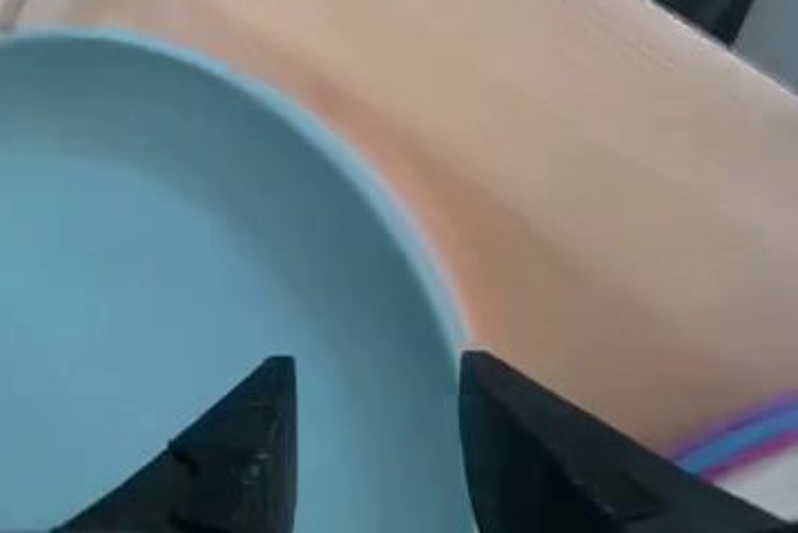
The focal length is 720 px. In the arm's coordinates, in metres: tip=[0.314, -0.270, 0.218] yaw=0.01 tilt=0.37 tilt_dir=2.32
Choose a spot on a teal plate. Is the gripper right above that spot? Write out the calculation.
Teal plate: pixel (92, 228)
Going straight down, the gripper lands at: (419, 327)
Gap right in the picture ~ -0.079 m
Gap up in the picture ~ 0.021 m
Picture right, in the arm's axes = (cos(yaw), sin(yaw)) = (cos(0.01), sin(0.01)) = (1.000, 0.010)
Picture up, in the arm's axes = (-sin(yaw), cos(yaw)) = (-0.010, 1.000)
Move = gap right * picture right + gap up * picture up = -0.079 * (1.000, 0.010) + 0.021 * (-0.010, 1.000) = (-0.079, 0.020) m
Target = tip + move = (0.314, -0.270) + (-0.079, 0.020) = (0.235, -0.250) m
Length of the move = sqrt((-0.079)**2 + 0.020**2) = 0.081 m
Lined up (within 0.02 m)? 0.081 >= 0.02, so no
